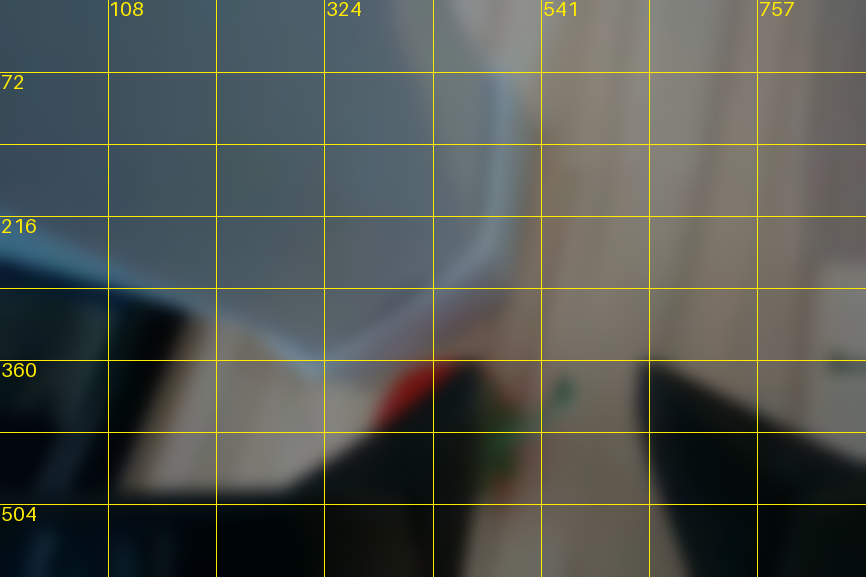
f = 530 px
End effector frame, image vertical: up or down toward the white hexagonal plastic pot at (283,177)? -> Up
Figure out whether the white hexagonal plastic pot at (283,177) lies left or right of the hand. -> Left
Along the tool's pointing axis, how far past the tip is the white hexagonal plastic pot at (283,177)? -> Approx. 0.9 cm
